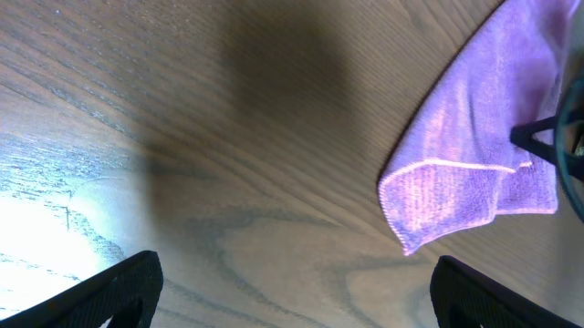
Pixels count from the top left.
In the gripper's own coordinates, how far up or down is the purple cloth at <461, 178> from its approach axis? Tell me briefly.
It's 6.5 cm down in the gripper's frame.

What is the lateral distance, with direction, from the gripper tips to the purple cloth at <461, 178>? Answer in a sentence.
Taken left-right from the claw, the purple cloth at <461, 178> is located 16.0 cm to the right.

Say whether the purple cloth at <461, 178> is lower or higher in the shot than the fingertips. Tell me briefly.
The purple cloth at <461, 178> is higher in the shot.

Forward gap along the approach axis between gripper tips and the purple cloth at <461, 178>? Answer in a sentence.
The along-axis distance from the fingertips to the purple cloth at <461, 178> works out to 17.8 cm.

